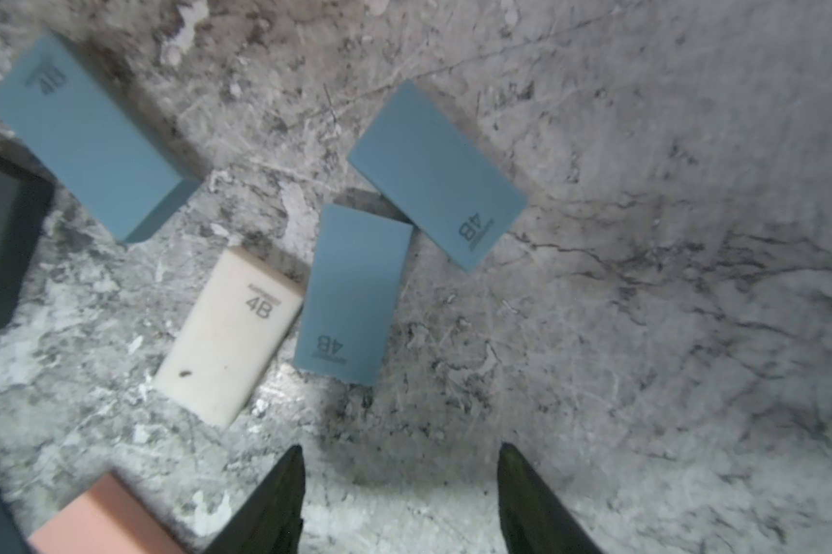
In terms of horizontal position, does the blue eraser at pixel (57,99) sit left of the gripper?
yes
Hey, how would you shift the blue eraser at pixel (57,99) so it ends up where the white eraser at pixel (247,305) is? Use the camera's left/right, up/down and forward/back. In centimetres, please.
right 4.4cm, down 4.9cm, forward 0.9cm
The pink eraser at pixel (102,541) is fixed in place; which horizontal direction should the white eraser at pixel (247,305) be shifted to reach it?
left
Should the white eraser at pixel (247,305) go down or up in the frame in order to reach the pink eraser at pixel (102,541)?
down
